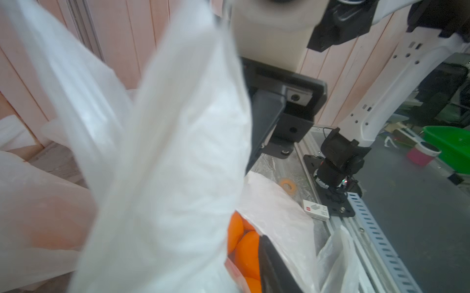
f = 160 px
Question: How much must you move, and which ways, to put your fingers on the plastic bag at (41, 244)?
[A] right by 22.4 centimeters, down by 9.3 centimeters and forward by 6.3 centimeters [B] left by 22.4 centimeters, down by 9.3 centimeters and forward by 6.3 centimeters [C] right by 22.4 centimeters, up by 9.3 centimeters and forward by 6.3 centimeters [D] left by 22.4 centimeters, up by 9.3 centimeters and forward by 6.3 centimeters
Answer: B

